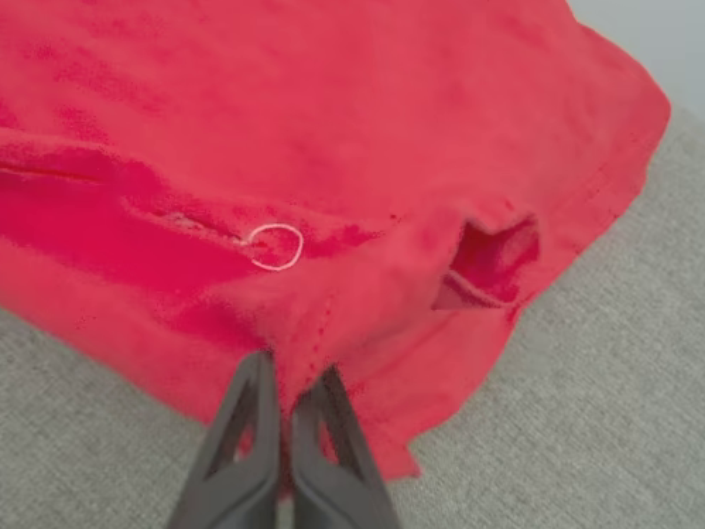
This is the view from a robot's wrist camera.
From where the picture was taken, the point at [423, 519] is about 17.1 centimetres away.
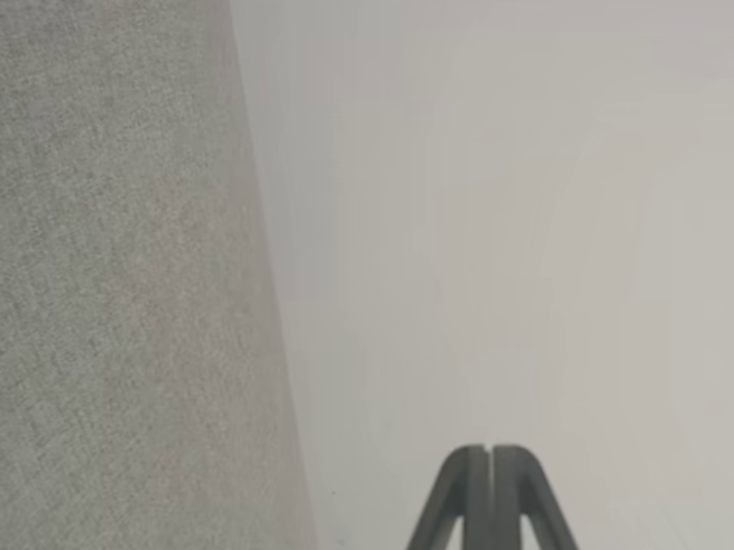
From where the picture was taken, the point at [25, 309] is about 22.3 centimetres away.
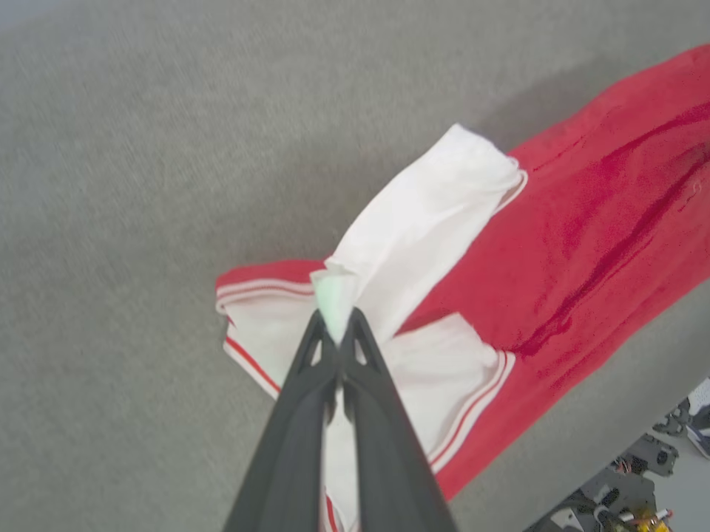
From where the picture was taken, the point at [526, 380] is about 26.0 centimetres away.
